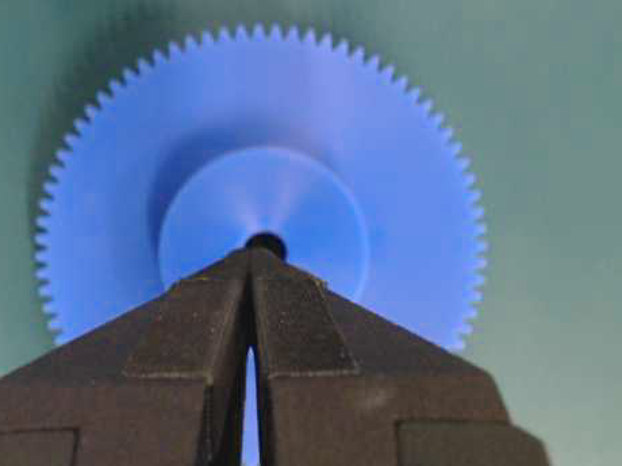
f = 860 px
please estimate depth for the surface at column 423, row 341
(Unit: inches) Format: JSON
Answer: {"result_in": 4.4}
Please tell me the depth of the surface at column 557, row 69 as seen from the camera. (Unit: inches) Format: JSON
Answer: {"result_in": 10.1}
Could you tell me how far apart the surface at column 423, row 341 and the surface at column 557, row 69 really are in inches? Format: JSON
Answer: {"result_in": 6.6}
